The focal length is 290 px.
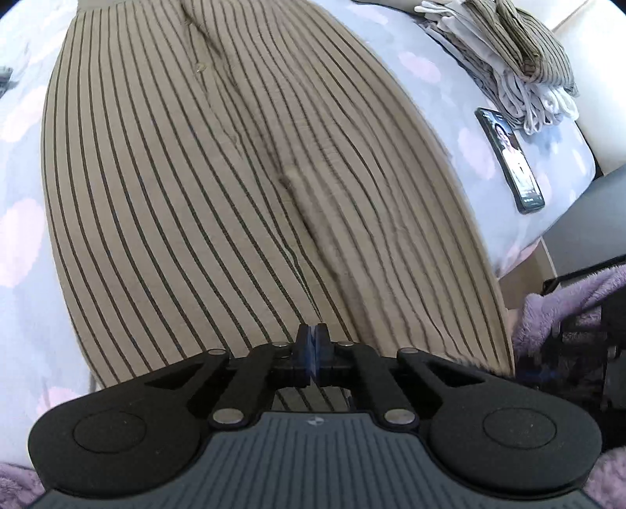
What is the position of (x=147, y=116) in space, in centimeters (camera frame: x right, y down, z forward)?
(-13.1, -11.5, 18.3)

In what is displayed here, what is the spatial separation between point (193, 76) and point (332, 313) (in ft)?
0.744

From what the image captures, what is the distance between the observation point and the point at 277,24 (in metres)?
0.231

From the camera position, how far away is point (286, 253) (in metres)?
0.187

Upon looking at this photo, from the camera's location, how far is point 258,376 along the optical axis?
7.9 centimetres

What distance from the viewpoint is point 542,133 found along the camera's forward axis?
14.92 inches

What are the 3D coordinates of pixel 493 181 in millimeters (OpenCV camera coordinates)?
(214, -95, 288)

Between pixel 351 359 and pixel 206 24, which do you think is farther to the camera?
pixel 206 24

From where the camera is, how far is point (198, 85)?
0.198m

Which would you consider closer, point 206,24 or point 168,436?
point 168,436

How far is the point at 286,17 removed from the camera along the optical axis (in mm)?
236

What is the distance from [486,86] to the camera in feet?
1.160

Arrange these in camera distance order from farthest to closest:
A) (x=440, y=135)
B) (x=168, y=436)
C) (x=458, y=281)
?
(x=440, y=135)
(x=458, y=281)
(x=168, y=436)

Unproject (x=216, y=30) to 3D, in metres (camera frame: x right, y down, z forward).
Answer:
(-0.097, -0.234, 0.213)

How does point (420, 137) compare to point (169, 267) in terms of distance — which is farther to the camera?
point (420, 137)

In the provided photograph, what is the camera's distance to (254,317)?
0.174 metres

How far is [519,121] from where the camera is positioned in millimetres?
343

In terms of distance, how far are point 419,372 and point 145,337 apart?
0.157m

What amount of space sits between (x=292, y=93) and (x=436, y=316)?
20.1 centimetres

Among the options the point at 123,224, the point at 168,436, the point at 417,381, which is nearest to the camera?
the point at 168,436

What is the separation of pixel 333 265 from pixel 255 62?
0.616 feet

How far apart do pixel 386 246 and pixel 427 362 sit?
0.385 ft

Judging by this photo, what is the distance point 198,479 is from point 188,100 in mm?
243
